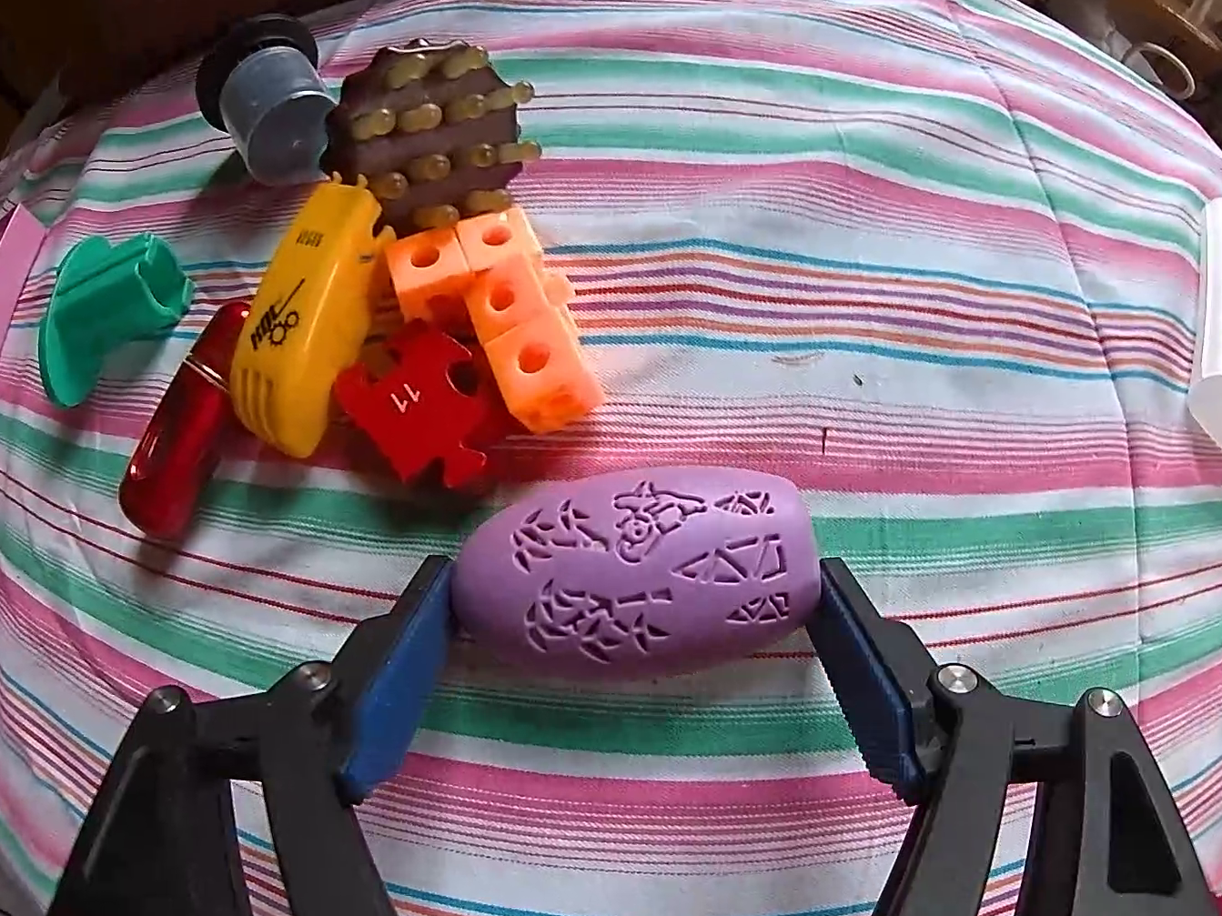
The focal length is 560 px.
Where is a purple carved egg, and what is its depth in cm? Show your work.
Pixel: (629, 574)
Endpoints: (623, 471), (645, 676)
Apparent size = sqrt((645 - 623)**2 + (676 - 471)**2) = 206 px
Physical size ~ 3.9 cm
Distance = focal length * physical size / apparent size = 560 * 3.9 / 206 = 10.6 cm
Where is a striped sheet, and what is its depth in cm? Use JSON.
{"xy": [872, 234], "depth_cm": 16.0}
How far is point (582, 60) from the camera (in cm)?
19.4
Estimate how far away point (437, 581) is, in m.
0.101
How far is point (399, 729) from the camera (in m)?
0.077
